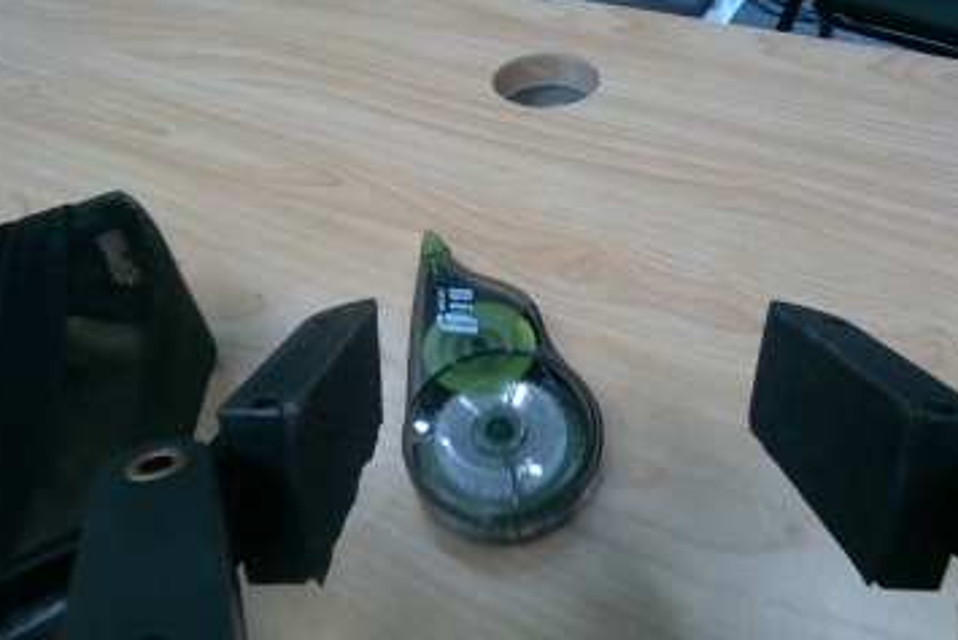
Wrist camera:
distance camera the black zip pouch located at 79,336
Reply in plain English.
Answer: The black zip pouch located at 79,336 has a depth from the camera of 12.1 centimetres.
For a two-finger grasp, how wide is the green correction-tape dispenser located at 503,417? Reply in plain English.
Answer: The true width of the green correction-tape dispenser located at 503,417 is 4.8 centimetres.
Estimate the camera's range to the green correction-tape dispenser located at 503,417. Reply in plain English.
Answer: The distance from the camera to the green correction-tape dispenser located at 503,417 is 14.5 centimetres.
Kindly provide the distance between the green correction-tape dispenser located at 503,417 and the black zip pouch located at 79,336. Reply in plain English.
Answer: The distance from the green correction-tape dispenser located at 503,417 to the black zip pouch located at 79,336 is 9.3 centimetres.
